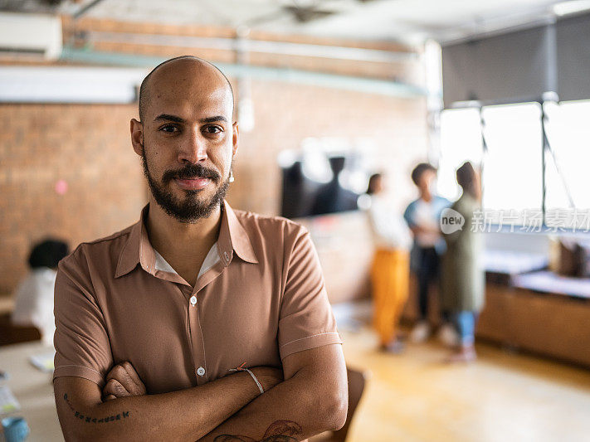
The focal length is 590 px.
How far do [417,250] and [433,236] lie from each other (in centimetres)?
33

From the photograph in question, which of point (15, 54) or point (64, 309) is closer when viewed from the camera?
point (64, 309)

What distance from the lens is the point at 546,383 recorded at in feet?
15.9

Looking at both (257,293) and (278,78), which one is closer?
(257,293)

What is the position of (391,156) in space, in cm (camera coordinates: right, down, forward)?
(120, -81, 738)

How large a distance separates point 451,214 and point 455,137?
1176 millimetres

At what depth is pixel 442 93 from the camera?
3.27 metres

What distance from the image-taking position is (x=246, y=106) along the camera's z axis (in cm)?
622

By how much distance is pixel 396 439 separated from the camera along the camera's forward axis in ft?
13.0

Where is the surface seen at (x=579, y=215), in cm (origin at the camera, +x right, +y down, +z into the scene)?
(143, -3, 298)

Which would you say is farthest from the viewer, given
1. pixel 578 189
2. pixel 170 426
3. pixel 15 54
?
pixel 15 54

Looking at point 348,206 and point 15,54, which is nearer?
point 15,54

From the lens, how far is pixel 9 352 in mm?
3221

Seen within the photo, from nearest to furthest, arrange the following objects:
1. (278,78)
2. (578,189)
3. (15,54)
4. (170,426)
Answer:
(170,426) → (578,189) → (15,54) → (278,78)

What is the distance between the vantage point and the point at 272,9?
548 cm

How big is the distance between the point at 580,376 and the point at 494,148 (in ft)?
9.14

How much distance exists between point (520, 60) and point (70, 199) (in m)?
4.04

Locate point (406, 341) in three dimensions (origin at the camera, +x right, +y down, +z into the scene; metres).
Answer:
(1.16, 1.26, 6.20)

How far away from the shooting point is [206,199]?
58.9 inches

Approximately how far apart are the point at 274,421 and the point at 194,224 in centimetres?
55

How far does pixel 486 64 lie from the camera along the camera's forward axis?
3.10 meters

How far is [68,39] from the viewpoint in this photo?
210 inches

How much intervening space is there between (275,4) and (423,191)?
215 cm
